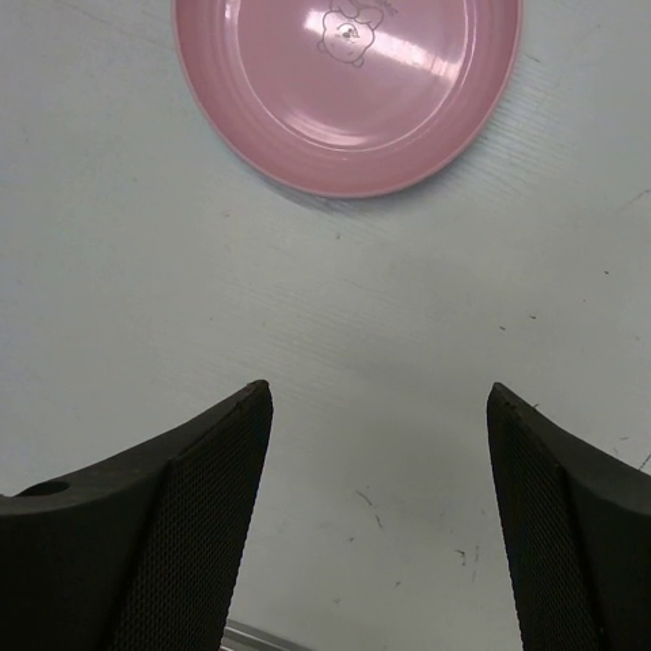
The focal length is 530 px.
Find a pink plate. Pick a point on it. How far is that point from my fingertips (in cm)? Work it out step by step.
Where the fingertips would meet: at (377, 392), depth ≈ 14.9 cm
Pink plate: at (347, 98), depth ≈ 33.8 cm
Forward = object depth − fingertip depth = 33.8 − 14.9 = 18.9 cm
Right of the fingertips ≈ -2.7 cm
Down from the fingertips ≈ -16.7 cm
Total distance = √(forward² + right² + down²) = √(18.9² + (-2.7)² + (-16.7)²) = 25.4 cm
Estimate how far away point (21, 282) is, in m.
0.373
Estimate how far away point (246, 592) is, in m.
0.418
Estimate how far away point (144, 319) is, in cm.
37.5
